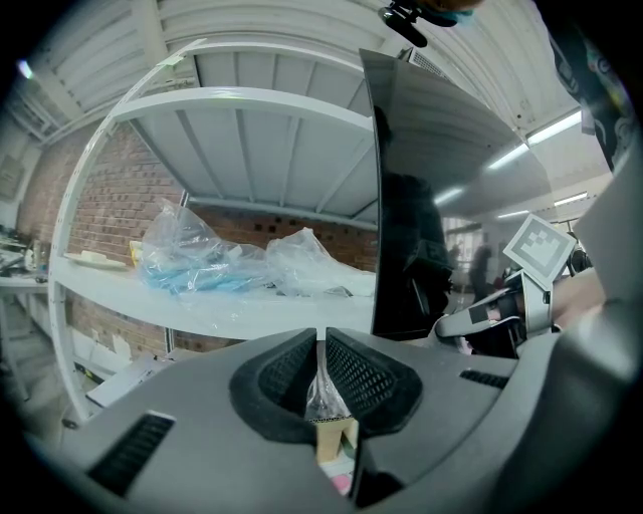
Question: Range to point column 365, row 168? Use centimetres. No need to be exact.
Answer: About 48 centimetres from the camera.

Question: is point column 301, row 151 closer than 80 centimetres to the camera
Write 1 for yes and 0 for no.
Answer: 1

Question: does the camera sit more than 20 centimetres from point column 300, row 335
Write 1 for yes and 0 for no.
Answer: 0

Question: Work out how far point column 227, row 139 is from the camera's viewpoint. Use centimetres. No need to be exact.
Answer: Around 36 centimetres.

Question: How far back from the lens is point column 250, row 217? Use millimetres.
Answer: The depth is 854 millimetres.

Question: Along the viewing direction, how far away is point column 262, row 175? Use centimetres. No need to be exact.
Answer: 56 centimetres, roughly.

